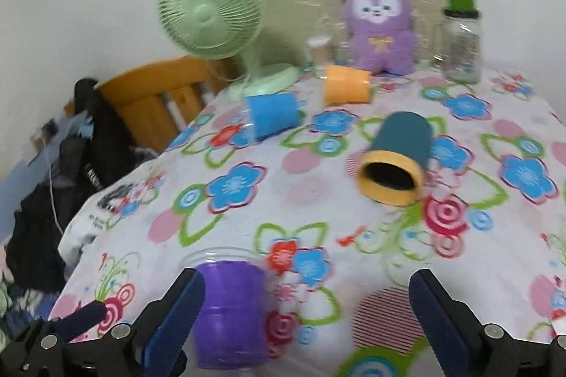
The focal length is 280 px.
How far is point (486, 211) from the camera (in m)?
0.243
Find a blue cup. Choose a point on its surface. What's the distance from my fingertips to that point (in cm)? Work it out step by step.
Where the fingertips would meet: pixel (309, 273), depth ≈ 12.9 cm
Blue cup: pixel (271, 114), depth ≈ 39.6 cm
Forward = object depth − fingertip depth = 39.6 − 12.9 = 26.7 cm
Right of the fingertips ≈ -5.2 cm
Down from the fingertips ≈ -15.4 cm
Total distance = √(forward² + right² + down²) = √(26.7² + (-5.2)² + (-15.4)²) = 31.3 cm
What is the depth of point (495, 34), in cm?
44.8
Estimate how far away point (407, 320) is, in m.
0.194
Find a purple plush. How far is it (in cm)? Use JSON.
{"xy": [383, 43], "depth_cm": 46.9}
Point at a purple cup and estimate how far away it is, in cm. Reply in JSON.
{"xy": [230, 338], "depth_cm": 17.1}
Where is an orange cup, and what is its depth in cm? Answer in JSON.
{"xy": [345, 85], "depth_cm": 41.5}
